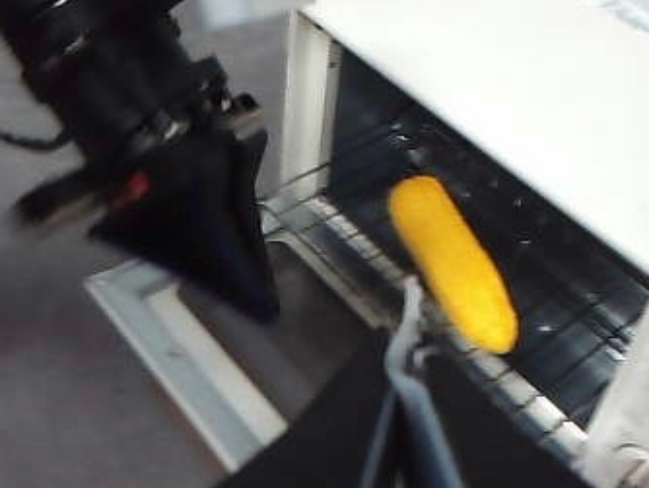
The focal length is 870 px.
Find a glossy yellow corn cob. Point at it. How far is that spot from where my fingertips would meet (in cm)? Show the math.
Where the fingertips would meet: at (403, 347), depth ≈ 13.4 cm
Glossy yellow corn cob: at (459, 273), depth ≈ 51.7 cm
Forward = object depth - fingertip depth = 51.7 - 13.4 = 38.3 cm
Right of the fingertips ≈ 3.3 cm
Down from the fingertips ≈ 3.0 cm
Distance = sqrt(forward^2 + right^2 + down^2) = sqrt(38.3^2 + 3.3^2 + 3.0^2) = 38.6 cm
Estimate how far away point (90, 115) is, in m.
0.360
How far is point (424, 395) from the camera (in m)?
0.104
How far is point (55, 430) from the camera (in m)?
0.525
